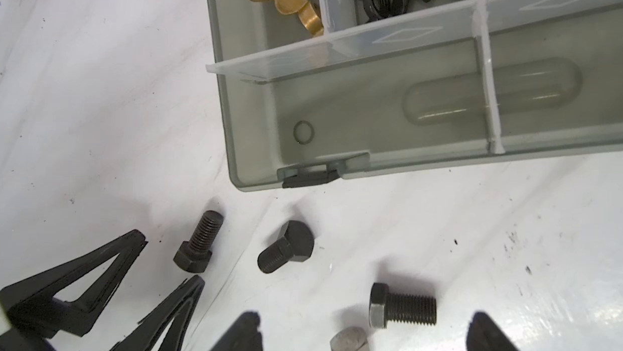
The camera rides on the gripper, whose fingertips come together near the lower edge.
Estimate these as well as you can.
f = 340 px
<question>To point the jaws dead-on at the grey organizer box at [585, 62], how much should they move horizontally and vertically in the tool frame? (Unit: m) Answer in a sentence.</question>
<answer>To face the grey organizer box head-on, the hand should translate 0.120 m to the right and 0.043 m up.</answer>
<question>Give the two-axis move, ignoring depth, that centers the gripper on the silver screw at [348, 344]. (Unit: m) Answer in a sentence.</question>
<answer>Aligning the claw with the silver screw at [348, 344] in the tool frame takes 0.010 m to the left and 0.116 m down.</answer>
<question>Relative to the gripper, how far over to the left or right is the black screw at [194, 254]? (Unit: m) Answer in a sentence.</question>
<answer>Taken left-right from the claw, the black screw at [194, 254] is located 0.127 m to the left.</answer>
<question>Forward distance along the approach axis, fingertips to the black screw at [194, 254]? (Unit: m) Answer in a sentence.</question>
<answer>The remaining forward travel before the fingers are even with the black screw at [194, 254] is 0.127 m.</answer>
<question>how far forward must the claw go to be level with the silver screw at [348, 344]
(Unit: m) Answer in a sentence.</question>
<answer>Only counting the approach direction, the silver screw at [348, 344] is forward of the fingertip plane by 0.077 m.</answer>
<question>Quick check: fingertips to the grey organizer box, along the approach axis, how far? (Unit: m) Answer in a sentence.</question>
<answer>Measured along the approach axis, the fingertips are short of the grey organizer box by 0.121 m.</answer>
